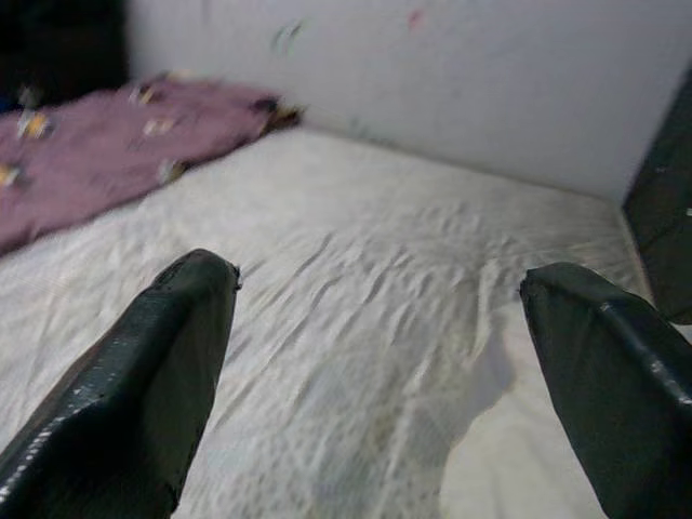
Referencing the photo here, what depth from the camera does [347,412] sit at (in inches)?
22.72

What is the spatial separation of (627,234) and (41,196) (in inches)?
52.03

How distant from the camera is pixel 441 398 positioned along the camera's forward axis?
2.018ft

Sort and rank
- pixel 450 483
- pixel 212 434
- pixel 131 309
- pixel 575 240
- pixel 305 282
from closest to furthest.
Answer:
pixel 131 309 < pixel 450 483 < pixel 212 434 < pixel 305 282 < pixel 575 240

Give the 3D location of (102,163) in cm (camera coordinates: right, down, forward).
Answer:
(-59.2, -22.5, 107.4)

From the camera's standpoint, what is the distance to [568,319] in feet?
0.27

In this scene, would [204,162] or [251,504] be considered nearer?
[251,504]

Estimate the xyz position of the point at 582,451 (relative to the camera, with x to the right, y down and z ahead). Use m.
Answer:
(0.044, 0.036, 0.082)

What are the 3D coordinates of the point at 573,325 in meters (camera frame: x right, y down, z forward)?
(0.042, 0.013, 0.081)

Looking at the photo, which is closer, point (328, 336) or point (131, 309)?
point (131, 309)

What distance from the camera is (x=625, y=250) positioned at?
996 mm

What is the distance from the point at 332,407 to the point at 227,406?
134 millimetres

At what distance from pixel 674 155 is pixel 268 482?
1041mm

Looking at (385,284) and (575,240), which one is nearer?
(385,284)

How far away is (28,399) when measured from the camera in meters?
0.54

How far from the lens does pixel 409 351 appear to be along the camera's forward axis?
2.234 ft

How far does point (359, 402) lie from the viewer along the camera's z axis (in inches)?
23.27

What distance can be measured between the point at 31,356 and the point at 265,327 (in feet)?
1.03

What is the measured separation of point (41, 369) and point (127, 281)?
7.85 inches

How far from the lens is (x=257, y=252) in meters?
0.86

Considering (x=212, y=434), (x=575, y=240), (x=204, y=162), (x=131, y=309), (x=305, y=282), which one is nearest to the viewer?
(x=131, y=309)

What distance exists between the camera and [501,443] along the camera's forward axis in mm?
404

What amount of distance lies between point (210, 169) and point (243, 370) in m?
0.70
